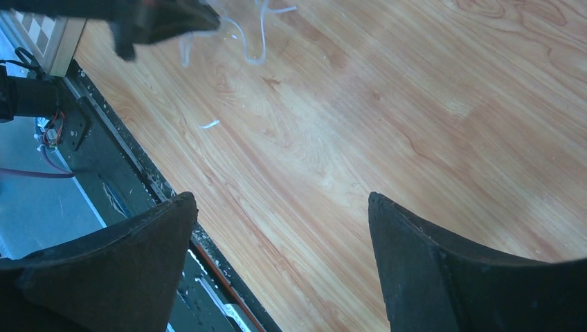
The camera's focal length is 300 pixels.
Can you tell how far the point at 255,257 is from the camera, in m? It's 0.350 m away.
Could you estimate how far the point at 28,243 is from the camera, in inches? It's roughly 24.5 in from the lens.
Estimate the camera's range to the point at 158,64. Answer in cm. About 39.8 cm.
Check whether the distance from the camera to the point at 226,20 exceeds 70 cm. No.
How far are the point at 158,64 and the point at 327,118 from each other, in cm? They're about 25.5 cm apart.
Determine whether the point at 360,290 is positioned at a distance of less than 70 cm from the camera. Yes.
